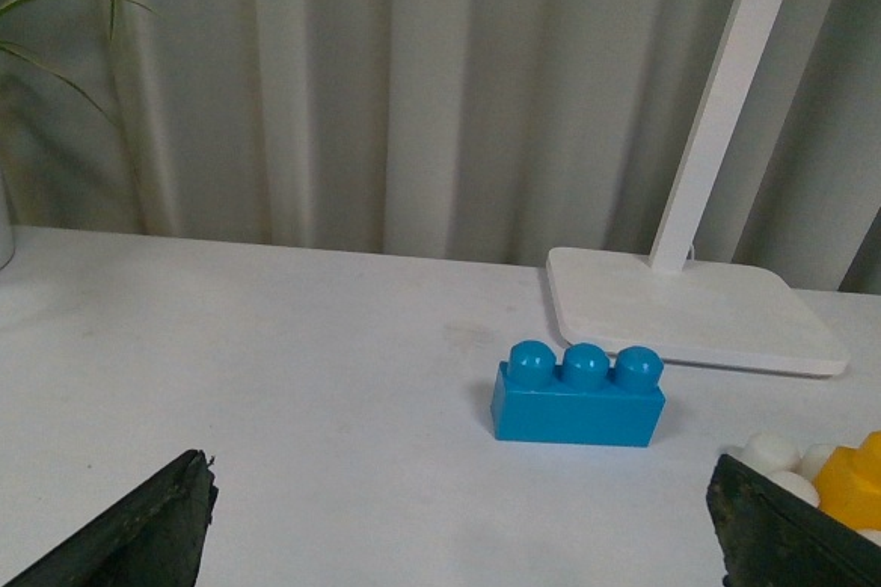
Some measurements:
**Question:** Side of the yellow block with respect to the end effector: left or right?
A: left B: right
**Answer:** B

**Question:** From the tips of the fingers, how far forward along the approach axis is the yellow block?
A: 37 in B: 11 in C: 20 in D: 6 in
**Answer:** D

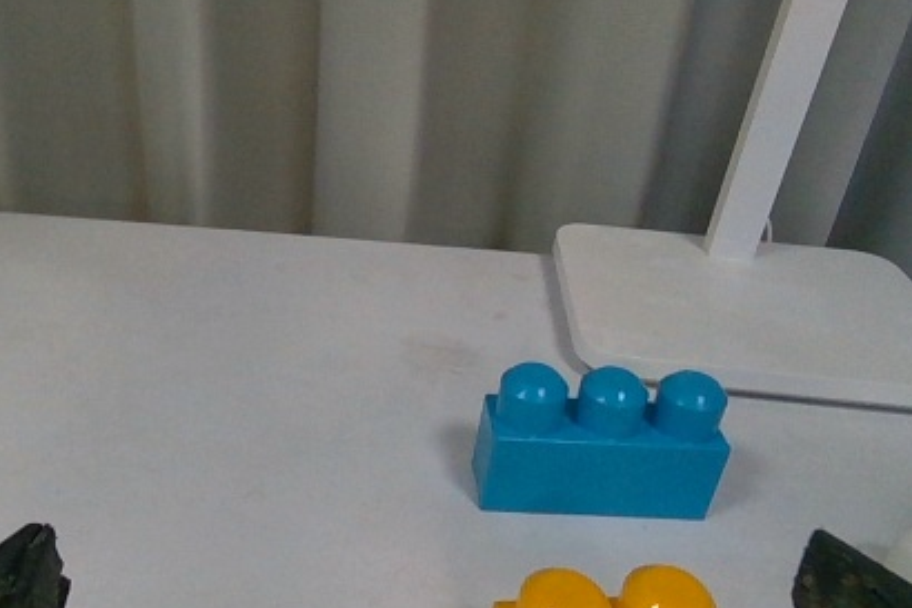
**Question:** Side of the block near [612, 448] with respect to the end effector: left or right?
A: left B: right
**Answer:** B

**Question:** From the tips of the fingers, how far forward along the approach axis is the block near [612, 448]?
A: 9 in B: 14 in C: 5 in D: 24 in
**Answer:** A

